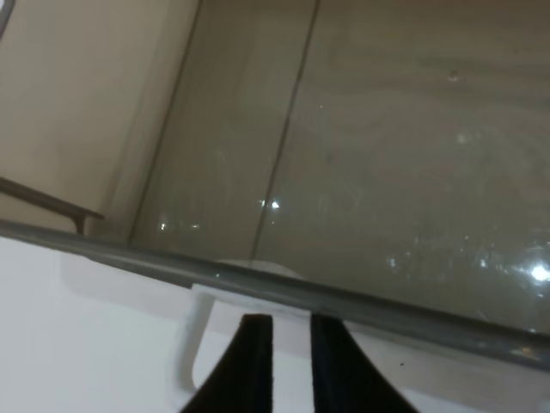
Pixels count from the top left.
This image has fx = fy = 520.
> What distance separates the bottom drawer near (387, 155) from the camera?
(A) 40 mm (B) 71 mm (C) 220 mm (D) 125 mm
C
> What distance separates point (335, 329) from the camera?
(A) 222 mm (B) 152 mm (C) 322 mm (D) 105 mm
D
> What distance separates point (227, 376) from the camera?
(A) 89 mm (B) 42 mm
A
> What distance separates point (204, 51) from the camera?
(A) 547 mm (B) 266 mm
B
> What distance separates point (456, 45) from the camera?
(A) 130 mm (B) 220 mm (C) 77 mm (D) 45 mm
B
